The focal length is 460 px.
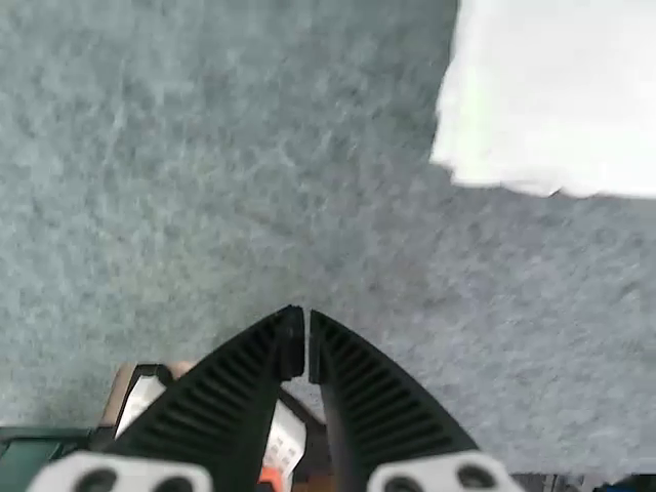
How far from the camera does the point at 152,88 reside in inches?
7.27

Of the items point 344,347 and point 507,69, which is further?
point 507,69

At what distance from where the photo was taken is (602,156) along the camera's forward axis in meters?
0.171

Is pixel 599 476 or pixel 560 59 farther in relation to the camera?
pixel 599 476

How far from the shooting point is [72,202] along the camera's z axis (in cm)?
21.0

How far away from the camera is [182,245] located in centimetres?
21.8

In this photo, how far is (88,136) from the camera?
19.5 cm

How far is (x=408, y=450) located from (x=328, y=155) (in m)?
0.135

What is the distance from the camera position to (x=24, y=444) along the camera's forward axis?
0.286 meters

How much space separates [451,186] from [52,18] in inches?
6.67

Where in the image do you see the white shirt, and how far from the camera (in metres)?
(554, 92), 0.163 metres

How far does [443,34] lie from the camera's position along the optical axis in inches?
6.70

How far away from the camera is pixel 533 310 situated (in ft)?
0.744

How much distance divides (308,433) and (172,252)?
5.31 inches

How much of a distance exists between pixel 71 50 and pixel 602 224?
0.757 feet

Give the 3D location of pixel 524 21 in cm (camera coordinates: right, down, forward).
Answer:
(6.3, -7.6, 15.6)

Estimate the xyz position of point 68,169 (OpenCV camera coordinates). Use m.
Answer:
(-0.118, -0.034, 0.203)

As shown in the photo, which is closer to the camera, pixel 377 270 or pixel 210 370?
pixel 210 370
